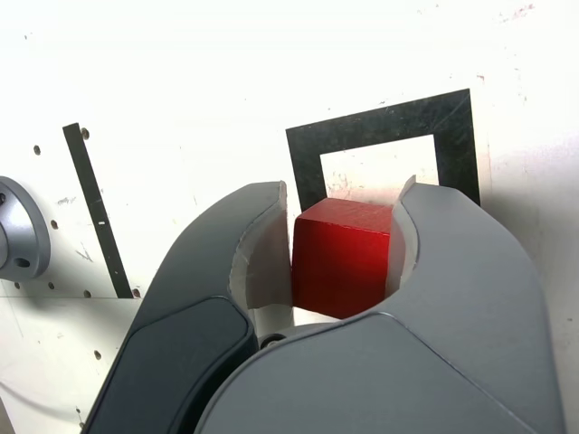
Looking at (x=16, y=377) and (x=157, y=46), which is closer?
(x=157, y=46)

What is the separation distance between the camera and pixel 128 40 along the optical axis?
0.23 metres

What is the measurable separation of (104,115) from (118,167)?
0.04m

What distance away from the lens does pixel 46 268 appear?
33.8cm

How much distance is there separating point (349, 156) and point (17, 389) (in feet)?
1.63

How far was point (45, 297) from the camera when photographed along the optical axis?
1.160ft

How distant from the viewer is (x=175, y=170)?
247 millimetres

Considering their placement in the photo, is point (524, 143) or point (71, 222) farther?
point (71, 222)

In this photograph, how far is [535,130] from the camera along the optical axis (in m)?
0.16

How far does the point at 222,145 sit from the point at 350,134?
0.08m

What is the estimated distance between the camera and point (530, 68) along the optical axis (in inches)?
6.13

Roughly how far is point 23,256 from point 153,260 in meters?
0.14

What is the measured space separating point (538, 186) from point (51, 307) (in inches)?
16.50

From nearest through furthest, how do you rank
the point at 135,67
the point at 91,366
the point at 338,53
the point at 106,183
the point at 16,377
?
the point at 338,53, the point at 135,67, the point at 106,183, the point at 91,366, the point at 16,377

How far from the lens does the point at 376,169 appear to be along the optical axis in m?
0.19

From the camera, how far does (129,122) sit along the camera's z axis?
252 millimetres

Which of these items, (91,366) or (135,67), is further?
(91,366)

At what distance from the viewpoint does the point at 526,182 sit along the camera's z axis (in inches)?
6.60

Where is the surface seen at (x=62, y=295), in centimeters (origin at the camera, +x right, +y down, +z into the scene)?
(-21.8, 7.6, 34.1)

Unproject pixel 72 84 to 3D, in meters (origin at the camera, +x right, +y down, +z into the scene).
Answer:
(-0.162, -0.101, 0.265)

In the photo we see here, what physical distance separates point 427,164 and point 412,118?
0.02 meters

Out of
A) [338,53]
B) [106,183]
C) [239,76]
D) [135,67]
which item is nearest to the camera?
[338,53]

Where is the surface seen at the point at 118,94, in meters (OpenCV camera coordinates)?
(-0.120, -0.088, 0.250)
